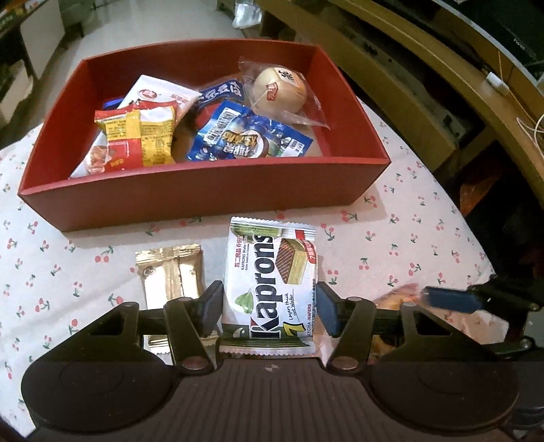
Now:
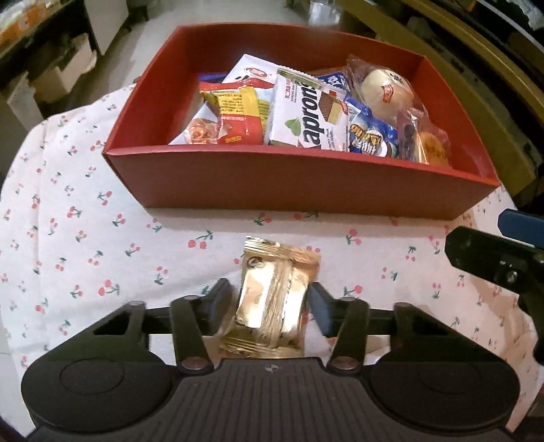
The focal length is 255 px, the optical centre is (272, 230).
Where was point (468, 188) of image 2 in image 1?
[348, 172]
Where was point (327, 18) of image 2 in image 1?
[251, 18]
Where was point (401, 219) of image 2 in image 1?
[288, 211]
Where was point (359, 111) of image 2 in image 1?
[237, 115]
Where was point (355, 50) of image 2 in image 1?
[245, 53]
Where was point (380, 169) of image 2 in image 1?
[235, 171]
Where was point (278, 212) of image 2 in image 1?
[166, 221]
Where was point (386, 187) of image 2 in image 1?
[253, 185]
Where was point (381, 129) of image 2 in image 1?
[261, 128]
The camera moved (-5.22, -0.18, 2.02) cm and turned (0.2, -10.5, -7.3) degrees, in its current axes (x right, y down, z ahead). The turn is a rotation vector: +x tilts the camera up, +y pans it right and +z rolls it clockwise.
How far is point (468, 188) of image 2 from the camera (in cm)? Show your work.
In image 1: (348, 172)
Lens distortion: too large to triangulate
Estimated depth: about 14.6 cm
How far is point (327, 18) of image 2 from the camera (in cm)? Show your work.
In image 1: (251, 18)
Lens distortion: too large to triangulate
Estimated depth: about 63.6 cm
